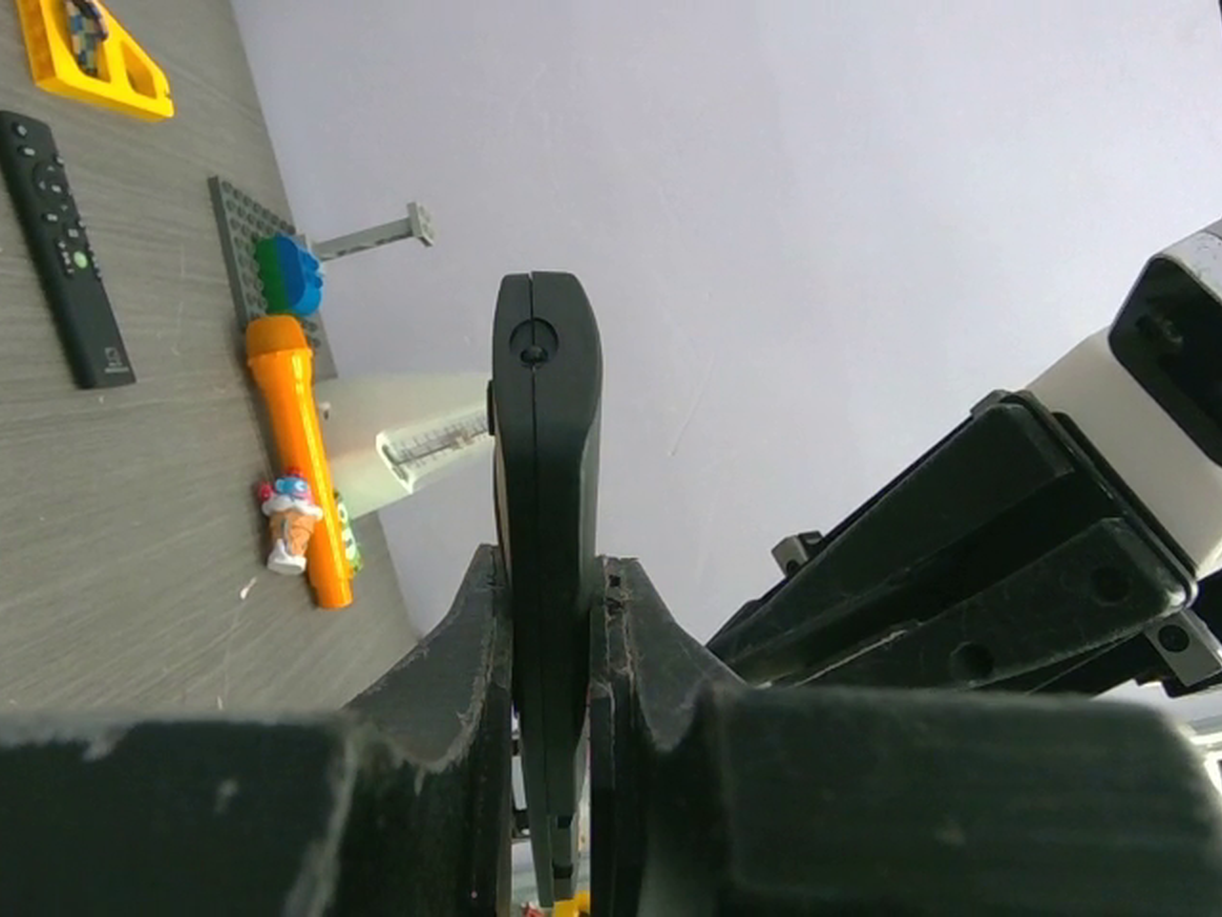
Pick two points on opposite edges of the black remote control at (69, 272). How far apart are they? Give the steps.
Real span ≈ 15.2 cm
Endpoints: (13, 112), (109, 386)
Span in pixels = √((109 − 13)² + (386 − 112)²) = 290 px
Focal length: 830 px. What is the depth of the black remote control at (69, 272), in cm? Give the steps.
Depth = focal length × real span / span in pixels = 830 × 15.2 / 290 = 43.5 cm
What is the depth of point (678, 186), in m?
0.83
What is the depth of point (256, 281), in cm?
68.0
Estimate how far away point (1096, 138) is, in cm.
80.1
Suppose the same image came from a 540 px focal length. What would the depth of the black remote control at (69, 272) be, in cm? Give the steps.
Depth = focal length × real span / span in pixels = 540 × 15.2 / 290 = 28.3 cm
